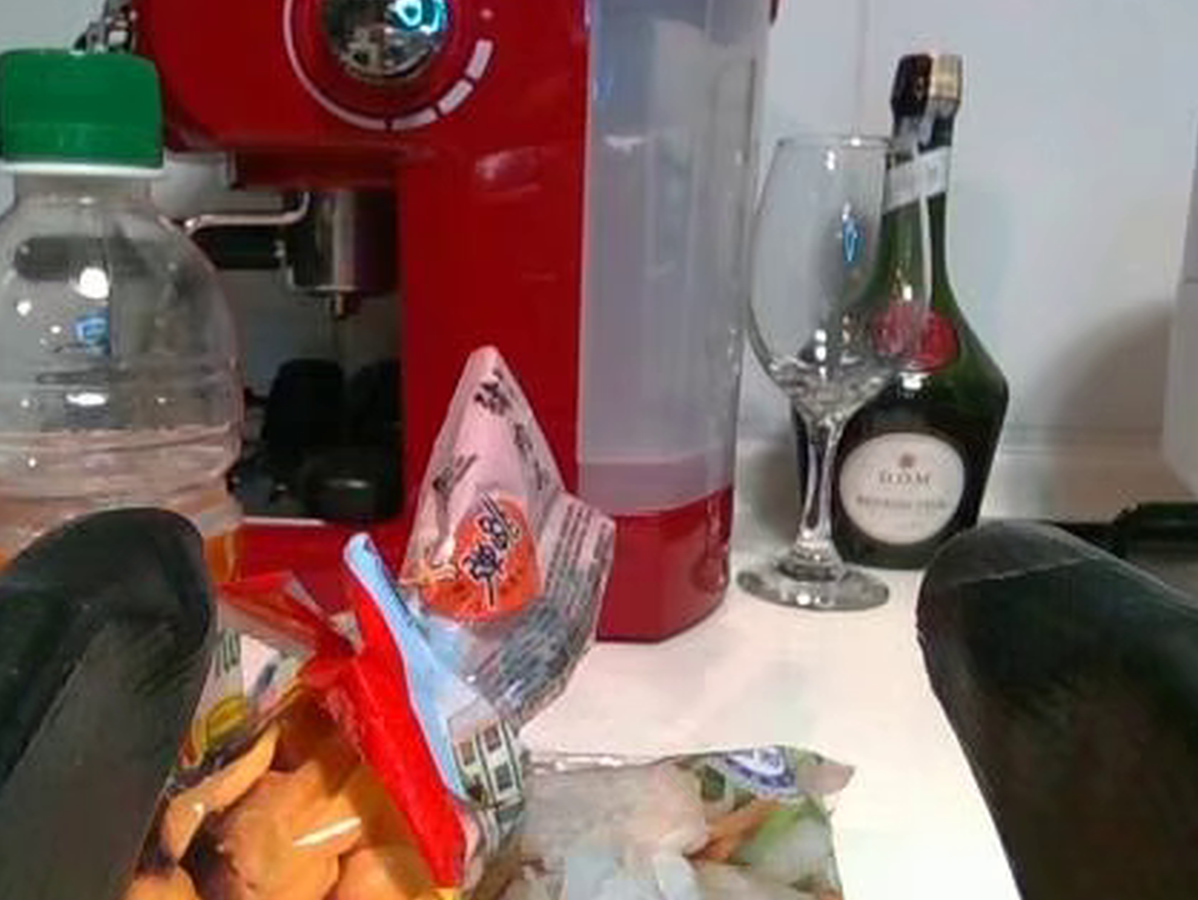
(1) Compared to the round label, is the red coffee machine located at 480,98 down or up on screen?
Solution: up
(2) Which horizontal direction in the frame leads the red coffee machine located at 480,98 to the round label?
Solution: right
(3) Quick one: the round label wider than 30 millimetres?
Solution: Yes
